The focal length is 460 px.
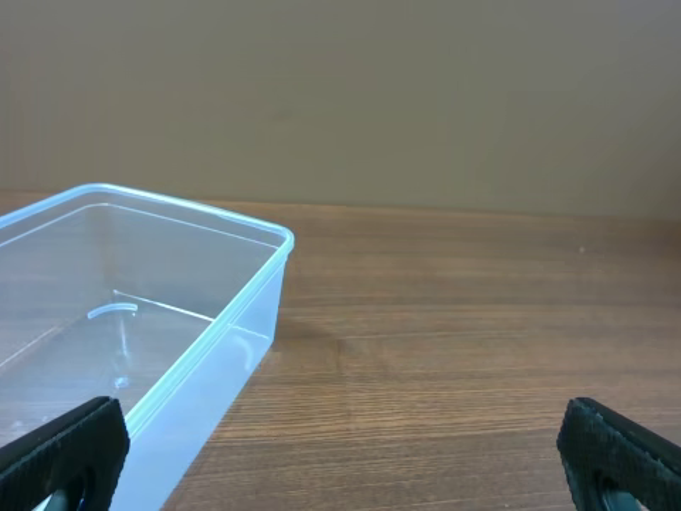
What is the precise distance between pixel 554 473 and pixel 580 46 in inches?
20.92

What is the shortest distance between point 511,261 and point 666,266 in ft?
0.72

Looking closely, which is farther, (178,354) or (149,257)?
(149,257)

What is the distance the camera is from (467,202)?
67.6cm

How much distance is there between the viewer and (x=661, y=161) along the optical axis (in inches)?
27.25

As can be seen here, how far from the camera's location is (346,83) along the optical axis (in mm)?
566

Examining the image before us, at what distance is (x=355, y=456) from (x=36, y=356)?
0.795 feet

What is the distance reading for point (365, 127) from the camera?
59.8cm

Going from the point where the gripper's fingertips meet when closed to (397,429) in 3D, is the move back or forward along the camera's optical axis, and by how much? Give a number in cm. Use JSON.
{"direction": "forward", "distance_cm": 21.8}

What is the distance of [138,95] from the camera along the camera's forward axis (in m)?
0.54

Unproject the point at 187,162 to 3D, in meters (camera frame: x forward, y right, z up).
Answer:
(0.586, -0.193, 0.118)

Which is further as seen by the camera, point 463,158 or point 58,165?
point 463,158

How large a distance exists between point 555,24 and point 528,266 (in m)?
0.30

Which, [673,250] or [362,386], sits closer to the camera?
[362,386]

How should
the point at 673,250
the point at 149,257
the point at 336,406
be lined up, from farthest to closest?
the point at 673,250 → the point at 149,257 → the point at 336,406

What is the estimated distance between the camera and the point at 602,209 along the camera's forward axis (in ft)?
2.36

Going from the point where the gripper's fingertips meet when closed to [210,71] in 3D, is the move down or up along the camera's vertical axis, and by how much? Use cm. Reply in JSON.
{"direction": "up", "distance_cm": 24.7}

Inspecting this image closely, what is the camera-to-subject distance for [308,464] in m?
0.28

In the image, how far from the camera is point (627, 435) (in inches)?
2.92

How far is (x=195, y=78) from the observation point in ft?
1.77

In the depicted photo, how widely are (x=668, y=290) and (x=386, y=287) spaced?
34.2cm

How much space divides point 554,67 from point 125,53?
525mm

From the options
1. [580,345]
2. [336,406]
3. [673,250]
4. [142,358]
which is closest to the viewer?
[336,406]

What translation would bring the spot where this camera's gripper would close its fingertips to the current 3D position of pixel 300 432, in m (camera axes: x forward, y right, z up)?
(0.209, -0.027, -0.083)

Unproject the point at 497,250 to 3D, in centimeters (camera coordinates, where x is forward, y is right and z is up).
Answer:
(56.8, 19.4, 0.6)

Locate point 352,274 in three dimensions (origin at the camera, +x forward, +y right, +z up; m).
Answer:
(0.484, 0.013, -0.020)

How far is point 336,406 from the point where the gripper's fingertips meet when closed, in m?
0.24
